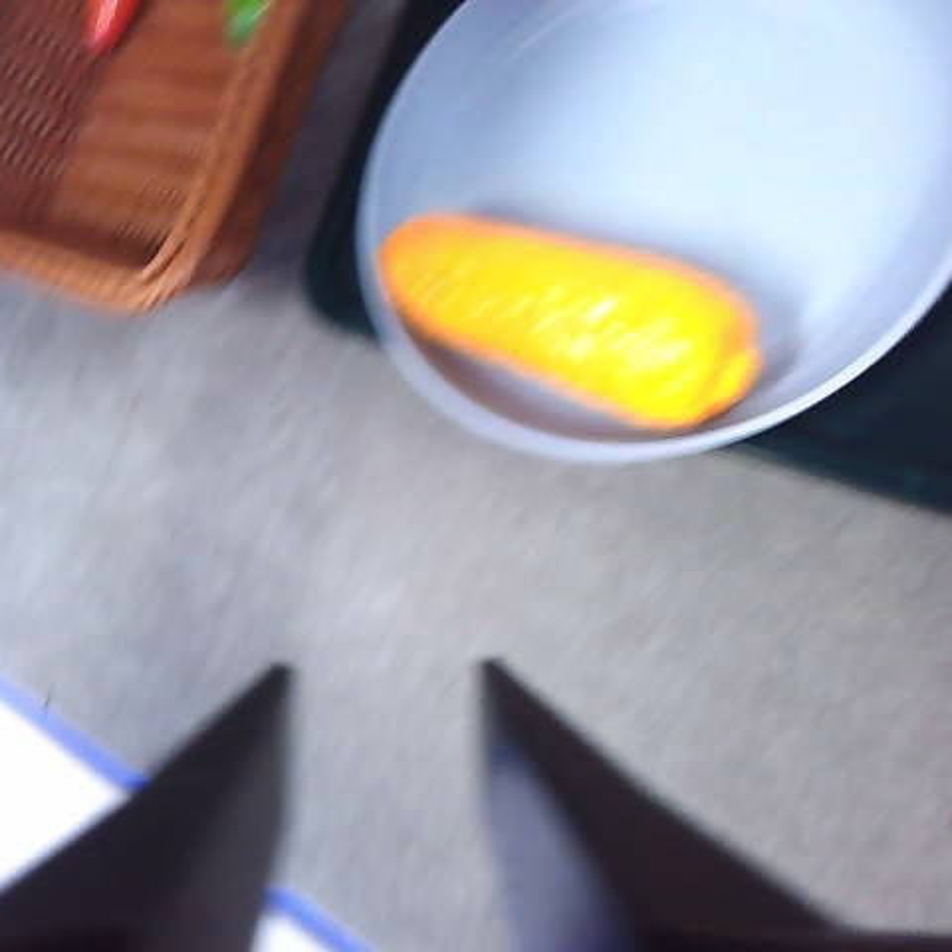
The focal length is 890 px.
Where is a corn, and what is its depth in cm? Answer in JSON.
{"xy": [574, 324], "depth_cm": 26.8}
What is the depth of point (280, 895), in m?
0.33
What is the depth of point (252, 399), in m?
0.38
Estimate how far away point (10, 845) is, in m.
0.39
